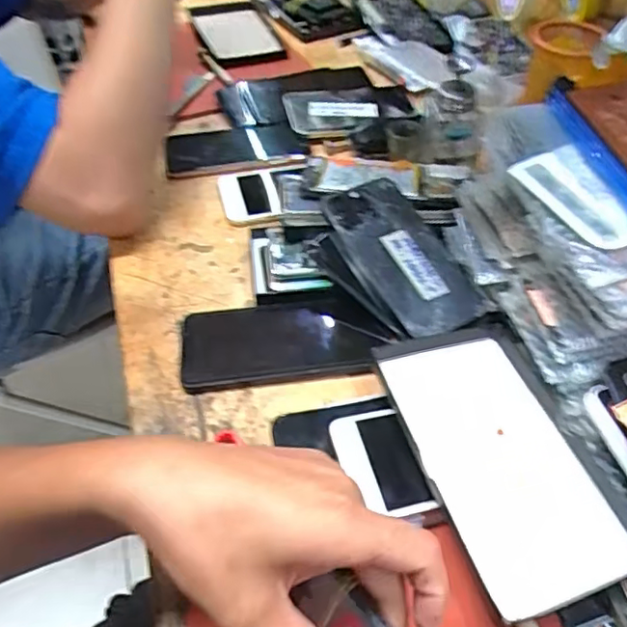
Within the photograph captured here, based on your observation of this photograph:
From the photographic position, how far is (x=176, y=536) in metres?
0.252

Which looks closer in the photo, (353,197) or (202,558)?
(202,558)

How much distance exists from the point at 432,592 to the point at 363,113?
54.1 cm

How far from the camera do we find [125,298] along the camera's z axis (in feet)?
1.700

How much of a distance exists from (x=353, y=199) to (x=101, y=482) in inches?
12.54

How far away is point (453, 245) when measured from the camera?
1.652ft

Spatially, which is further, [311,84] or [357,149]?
[311,84]

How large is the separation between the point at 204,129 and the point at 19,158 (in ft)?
0.775

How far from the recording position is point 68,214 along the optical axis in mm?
532

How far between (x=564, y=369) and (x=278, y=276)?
248 mm

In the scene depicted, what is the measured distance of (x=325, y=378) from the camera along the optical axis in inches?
18.10

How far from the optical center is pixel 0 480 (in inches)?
11.89

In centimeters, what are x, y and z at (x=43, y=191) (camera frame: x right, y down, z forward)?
(-21.2, -9.7, 51.1)

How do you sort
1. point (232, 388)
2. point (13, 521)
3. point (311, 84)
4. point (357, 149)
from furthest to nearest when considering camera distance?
1. point (311, 84)
2. point (357, 149)
3. point (232, 388)
4. point (13, 521)

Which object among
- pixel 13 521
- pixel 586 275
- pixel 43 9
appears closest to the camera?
pixel 13 521

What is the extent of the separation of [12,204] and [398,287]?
13.38 inches

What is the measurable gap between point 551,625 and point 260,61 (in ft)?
2.300

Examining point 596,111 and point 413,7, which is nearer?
point 596,111

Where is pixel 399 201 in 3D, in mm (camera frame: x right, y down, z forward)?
(78, -99, 522)

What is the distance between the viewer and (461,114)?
0.560 metres

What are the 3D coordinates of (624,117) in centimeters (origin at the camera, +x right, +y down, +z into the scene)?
(21.1, -13.3, 38.3)

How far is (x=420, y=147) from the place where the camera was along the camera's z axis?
60.6 cm

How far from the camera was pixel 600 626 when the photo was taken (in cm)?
32.0
